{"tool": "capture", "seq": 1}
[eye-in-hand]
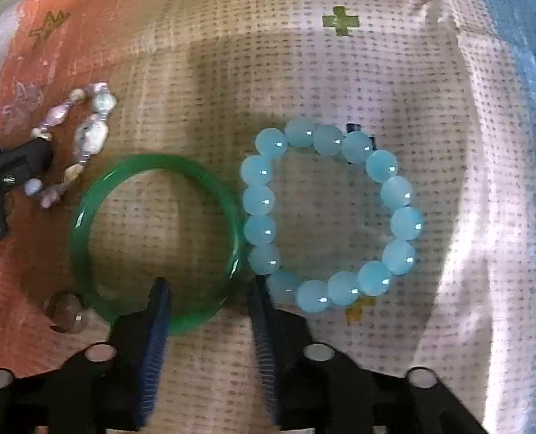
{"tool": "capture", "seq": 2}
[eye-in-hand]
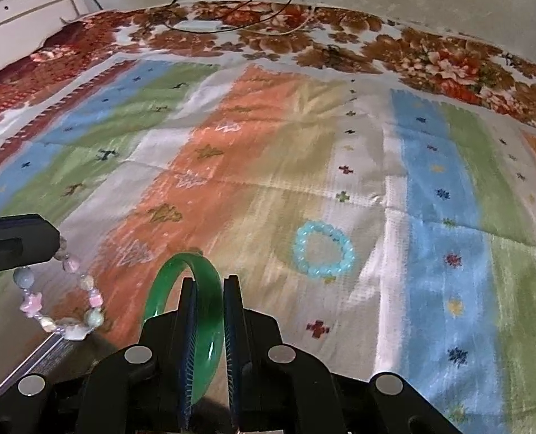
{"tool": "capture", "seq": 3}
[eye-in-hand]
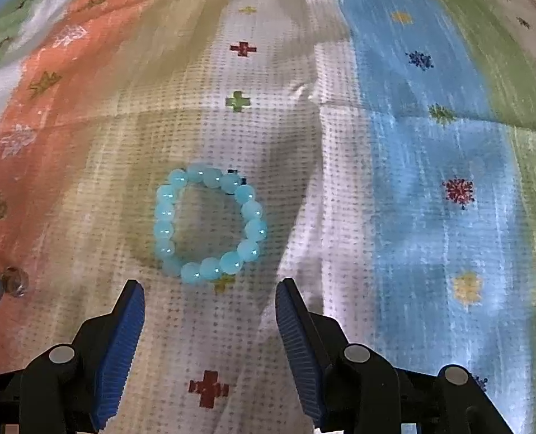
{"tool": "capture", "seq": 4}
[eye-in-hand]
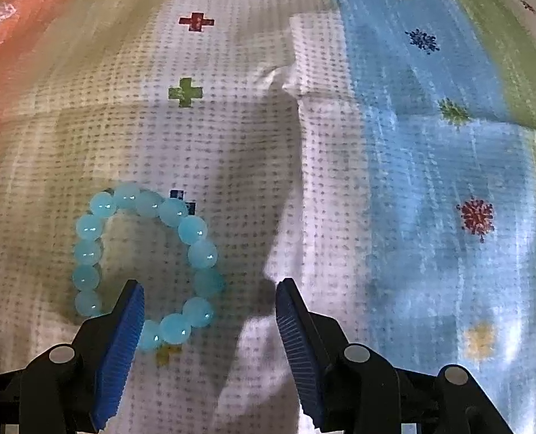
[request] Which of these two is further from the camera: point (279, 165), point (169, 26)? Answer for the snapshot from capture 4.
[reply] point (169, 26)
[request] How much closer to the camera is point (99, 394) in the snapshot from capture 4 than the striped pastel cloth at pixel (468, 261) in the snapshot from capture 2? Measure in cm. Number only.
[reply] 28.5
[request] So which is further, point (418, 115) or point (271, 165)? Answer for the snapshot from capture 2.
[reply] point (418, 115)
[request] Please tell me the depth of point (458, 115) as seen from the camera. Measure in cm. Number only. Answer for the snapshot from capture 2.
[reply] 62.3
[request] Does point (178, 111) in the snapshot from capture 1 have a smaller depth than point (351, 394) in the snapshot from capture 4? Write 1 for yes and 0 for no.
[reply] 0
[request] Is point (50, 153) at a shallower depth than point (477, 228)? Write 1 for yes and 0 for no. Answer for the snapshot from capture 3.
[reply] 0
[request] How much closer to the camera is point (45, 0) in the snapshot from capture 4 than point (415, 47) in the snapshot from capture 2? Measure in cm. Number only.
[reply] 61.7
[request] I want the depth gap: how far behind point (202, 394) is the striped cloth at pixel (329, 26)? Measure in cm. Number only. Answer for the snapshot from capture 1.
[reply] 2.3
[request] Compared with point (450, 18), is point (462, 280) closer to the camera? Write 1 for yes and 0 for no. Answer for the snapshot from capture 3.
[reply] 1
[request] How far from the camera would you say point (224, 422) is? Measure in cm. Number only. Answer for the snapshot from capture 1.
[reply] 10.9
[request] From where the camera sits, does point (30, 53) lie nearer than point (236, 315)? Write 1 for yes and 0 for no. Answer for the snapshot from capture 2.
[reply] 0
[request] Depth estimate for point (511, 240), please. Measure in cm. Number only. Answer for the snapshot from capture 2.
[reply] 37.5
